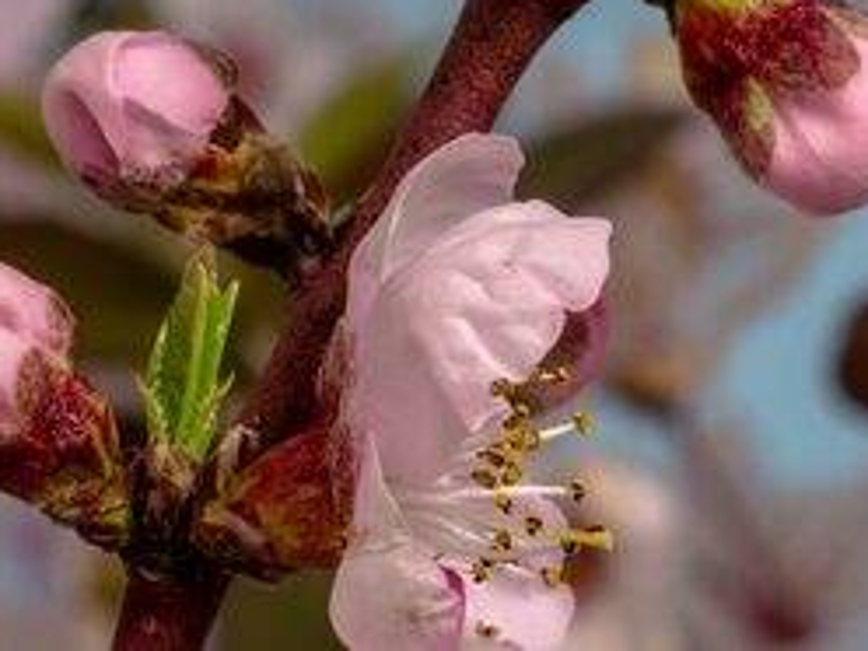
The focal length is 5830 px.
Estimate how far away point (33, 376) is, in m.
0.28
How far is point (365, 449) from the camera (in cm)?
26.6
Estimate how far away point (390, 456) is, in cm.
26.8
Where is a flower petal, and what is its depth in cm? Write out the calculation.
Position in the image: (467, 327)
Edges: (362, 428), (572, 218)
Span in pixels = sqrt((572 - 362)**2 + (428 - 218)**2) = 297 px
Real span ~ 1.3 cm
Depth = focal length * real span / span in pixels = 5830 * 1.3 / 297 = 25.5 cm
